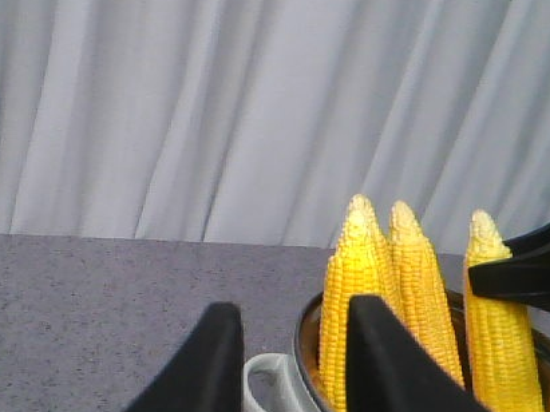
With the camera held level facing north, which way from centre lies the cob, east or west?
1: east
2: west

1

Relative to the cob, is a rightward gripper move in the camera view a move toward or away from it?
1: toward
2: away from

1

